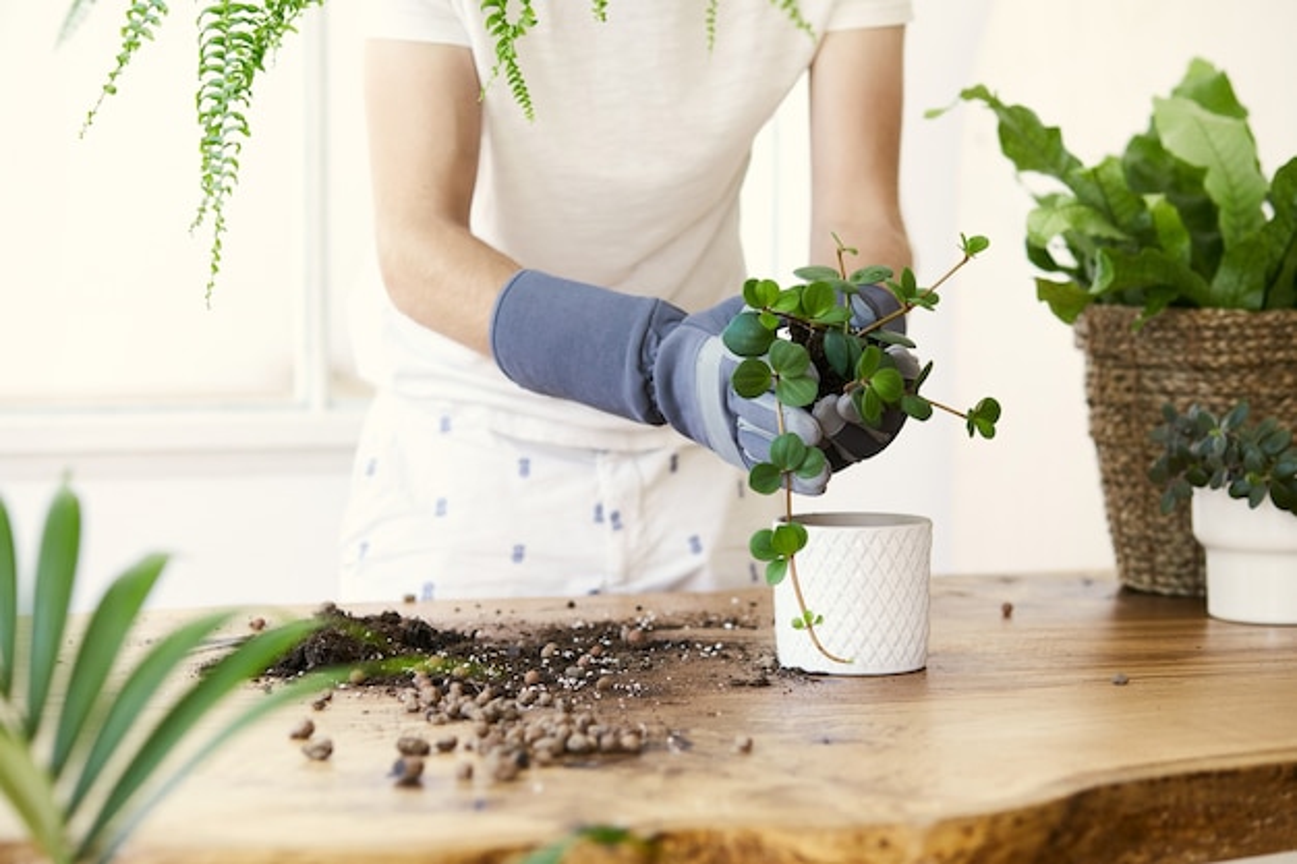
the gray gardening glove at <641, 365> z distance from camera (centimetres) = 203
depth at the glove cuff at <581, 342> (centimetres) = 205
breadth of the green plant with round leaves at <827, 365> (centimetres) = 19
